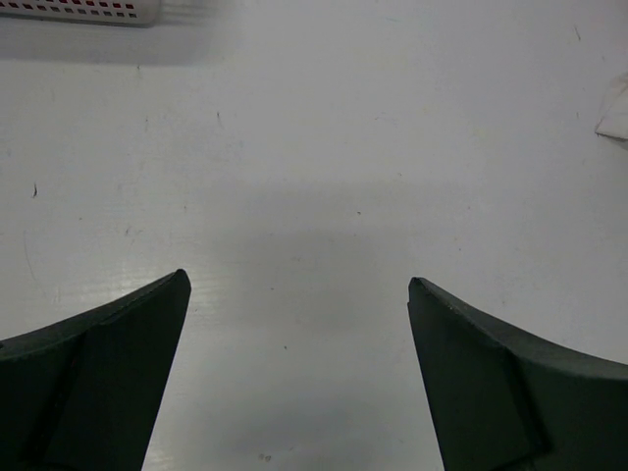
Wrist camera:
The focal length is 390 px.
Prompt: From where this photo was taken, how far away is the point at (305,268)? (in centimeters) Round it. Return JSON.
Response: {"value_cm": 35}

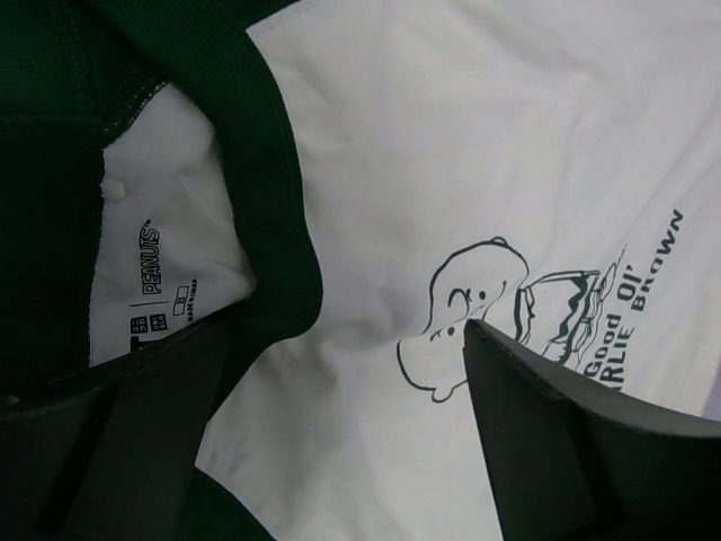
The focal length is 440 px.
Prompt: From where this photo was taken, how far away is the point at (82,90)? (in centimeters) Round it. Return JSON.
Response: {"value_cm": 11}

